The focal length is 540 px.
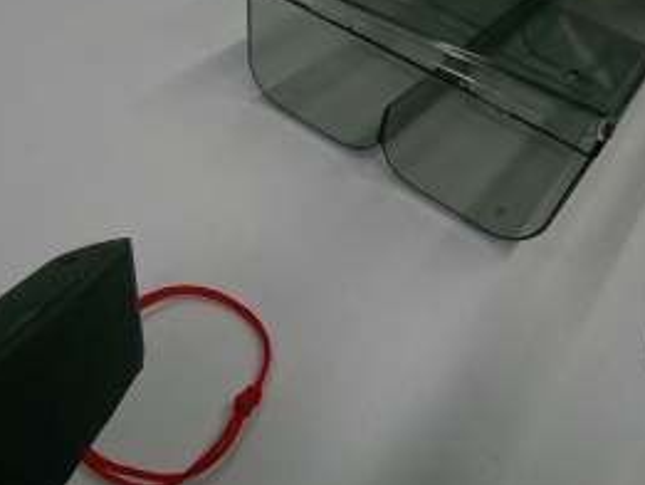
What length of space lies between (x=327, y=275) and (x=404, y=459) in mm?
56

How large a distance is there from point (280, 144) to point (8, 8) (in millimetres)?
137

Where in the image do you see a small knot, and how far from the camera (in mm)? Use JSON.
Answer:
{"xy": [248, 399], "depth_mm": 132}

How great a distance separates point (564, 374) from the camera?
15.0cm

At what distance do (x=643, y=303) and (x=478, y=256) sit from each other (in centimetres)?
5.6

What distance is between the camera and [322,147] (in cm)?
19.6

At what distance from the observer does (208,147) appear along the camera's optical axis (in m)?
0.190

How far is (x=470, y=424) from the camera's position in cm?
13.8

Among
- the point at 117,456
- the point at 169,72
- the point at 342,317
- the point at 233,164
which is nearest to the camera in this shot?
the point at 117,456

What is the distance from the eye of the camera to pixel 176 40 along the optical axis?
227mm

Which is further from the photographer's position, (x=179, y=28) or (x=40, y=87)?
(x=179, y=28)

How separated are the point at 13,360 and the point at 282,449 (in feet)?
0.259

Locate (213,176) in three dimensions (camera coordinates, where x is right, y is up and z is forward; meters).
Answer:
(-0.036, 0.022, 0.181)

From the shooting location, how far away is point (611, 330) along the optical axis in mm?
160

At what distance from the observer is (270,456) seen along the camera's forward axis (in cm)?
12.8

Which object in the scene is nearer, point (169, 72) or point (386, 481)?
point (386, 481)

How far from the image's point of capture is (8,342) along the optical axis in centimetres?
6.4

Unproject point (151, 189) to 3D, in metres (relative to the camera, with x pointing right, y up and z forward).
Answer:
(-0.055, 0.017, 0.175)
